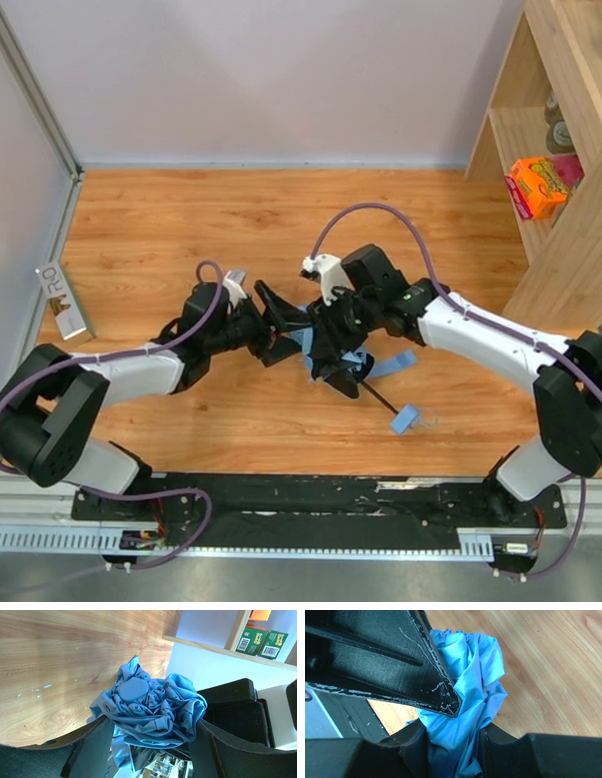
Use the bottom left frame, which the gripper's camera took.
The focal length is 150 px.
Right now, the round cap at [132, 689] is five centimetres from the gripper tips.
